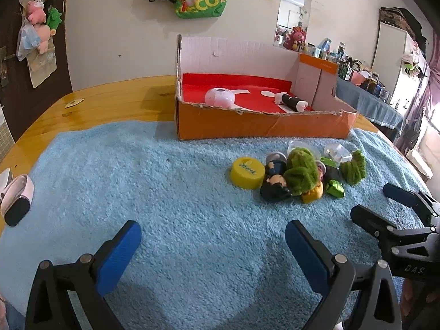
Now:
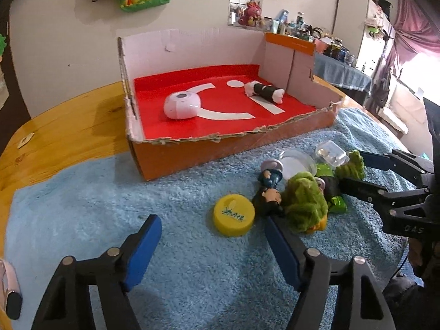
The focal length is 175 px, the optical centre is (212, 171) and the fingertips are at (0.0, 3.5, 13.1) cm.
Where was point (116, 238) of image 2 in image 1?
[143, 170]
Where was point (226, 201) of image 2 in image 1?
[244, 160]
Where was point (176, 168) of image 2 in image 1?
[206, 136]
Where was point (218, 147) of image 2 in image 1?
[240, 123]
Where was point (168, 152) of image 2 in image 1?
[202, 115]
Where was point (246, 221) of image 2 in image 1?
[257, 175]
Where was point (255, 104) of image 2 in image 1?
[280, 110]
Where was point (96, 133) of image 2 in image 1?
[144, 106]
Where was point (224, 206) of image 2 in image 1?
[241, 162]
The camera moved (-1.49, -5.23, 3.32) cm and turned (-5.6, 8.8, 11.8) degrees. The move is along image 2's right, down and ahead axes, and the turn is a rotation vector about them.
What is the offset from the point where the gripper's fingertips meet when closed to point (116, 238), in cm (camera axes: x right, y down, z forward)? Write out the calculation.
In image 1: (143, 170)
Lens distortion: too large to triangulate
Depth by eye ≈ 11.4 cm
Right of the camera ≈ -7.5 cm
Down from the camera ≈ 5.3 cm
From the fingertips = (right, down, depth) − fingertips = (-7.5, 5.3, 11.4) − (0.0, 3.5, 13.1) = (-7.5, 1.8, -1.7) cm
Between the fingers? no
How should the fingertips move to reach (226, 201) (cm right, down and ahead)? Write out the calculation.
In image 1: (244, 160)
Lens distortion: small
Corrected for the turn = (244, 160) rotated by (5.6, -8.8, -11.8) degrees = (213, 139)
Parallax in y = 139 − 201 = -62 px
Pixels from centre = 139 − 171 = -32 px
Depth = (focal length × move down − pixels from centre × move ahead) / parallax = (175 × (-5.23) − (-32) × 3.32) / (-62) = (-915.25 − (-106.24)) / (-62) = -809.01 / (-62) = 13.0 cm
Right of the camera = (x − centre x) × depth / focal length = (226 − 212) × 13.0 / 175 = 1.0 cm
Down from the camera = (y − centre y) × depth / focal length = (201 − 171) × 13.0 / 175 = 2.2 cm
From the fingertips = (right, down, depth) − fingertips = (1.0, 2.2, 13.0) − (0.0, 3.5, 13.1) = (1.0, -1.3, -0.1) cm
Between the fingers? maybe
